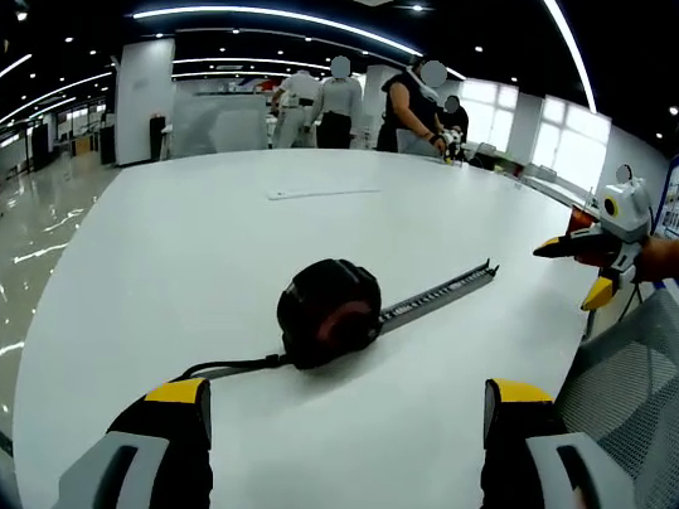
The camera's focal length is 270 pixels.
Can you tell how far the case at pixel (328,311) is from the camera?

0.185m

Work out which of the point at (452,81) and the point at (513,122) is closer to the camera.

the point at (513,122)

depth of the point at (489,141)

5.030m

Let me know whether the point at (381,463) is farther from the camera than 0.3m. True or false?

false

